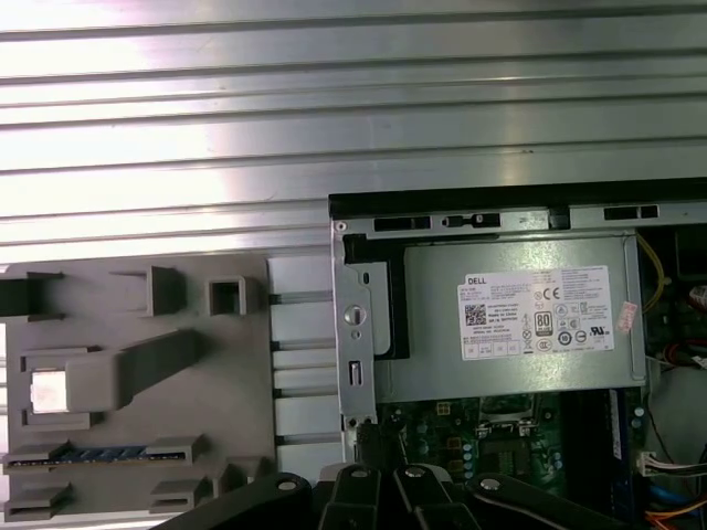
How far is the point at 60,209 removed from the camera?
37.3 centimetres

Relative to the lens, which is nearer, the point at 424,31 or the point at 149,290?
the point at 149,290

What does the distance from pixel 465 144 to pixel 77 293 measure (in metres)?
0.354

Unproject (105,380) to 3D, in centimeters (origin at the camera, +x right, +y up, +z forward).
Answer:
(-12.7, -5.6, 22.4)

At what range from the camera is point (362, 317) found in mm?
202

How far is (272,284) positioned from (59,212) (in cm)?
19.4

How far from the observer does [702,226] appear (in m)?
0.220

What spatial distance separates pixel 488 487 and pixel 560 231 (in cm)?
15.6

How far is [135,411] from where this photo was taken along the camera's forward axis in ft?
1.187

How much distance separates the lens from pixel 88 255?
373mm

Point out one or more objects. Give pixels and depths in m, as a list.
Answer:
- small pink sticker [629,316]: 0.218 m

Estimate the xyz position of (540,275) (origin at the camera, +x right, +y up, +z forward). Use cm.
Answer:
(9.4, -0.2, 21.8)

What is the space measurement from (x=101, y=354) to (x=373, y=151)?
26.0 cm

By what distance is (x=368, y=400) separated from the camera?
20.1 centimetres

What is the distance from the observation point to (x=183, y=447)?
0.339 metres

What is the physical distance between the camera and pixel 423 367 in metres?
0.215

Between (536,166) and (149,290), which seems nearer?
(149,290)

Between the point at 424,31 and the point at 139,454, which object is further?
the point at 424,31
